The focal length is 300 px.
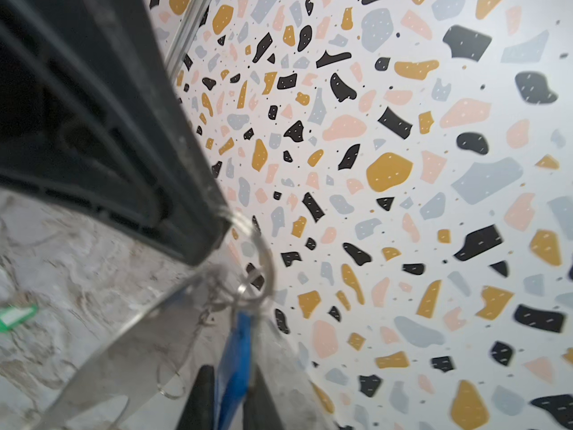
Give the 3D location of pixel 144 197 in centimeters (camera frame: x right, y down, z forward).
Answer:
(-3.1, -0.3, 6.0)

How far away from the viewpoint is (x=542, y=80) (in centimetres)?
43.2

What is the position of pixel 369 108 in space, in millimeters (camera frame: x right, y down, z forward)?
(131, -167, 531)

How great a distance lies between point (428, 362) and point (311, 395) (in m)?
0.196

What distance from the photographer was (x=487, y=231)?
1.515 feet

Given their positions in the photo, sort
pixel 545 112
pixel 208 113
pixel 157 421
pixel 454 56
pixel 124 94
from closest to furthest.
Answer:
pixel 124 94, pixel 157 421, pixel 545 112, pixel 454 56, pixel 208 113

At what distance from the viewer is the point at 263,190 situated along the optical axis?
640mm

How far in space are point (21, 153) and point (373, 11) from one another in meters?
0.581

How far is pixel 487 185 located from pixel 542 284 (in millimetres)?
126

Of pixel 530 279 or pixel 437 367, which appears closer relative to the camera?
pixel 530 279

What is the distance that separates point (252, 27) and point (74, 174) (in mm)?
683

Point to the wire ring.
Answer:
[255,262]

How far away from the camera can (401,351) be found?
0.515 meters

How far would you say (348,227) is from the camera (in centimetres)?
55.4

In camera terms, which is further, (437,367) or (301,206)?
(301,206)

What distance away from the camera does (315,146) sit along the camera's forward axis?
58.0 centimetres

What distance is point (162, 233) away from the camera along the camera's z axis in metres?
0.064

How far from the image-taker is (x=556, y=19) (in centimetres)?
42.5
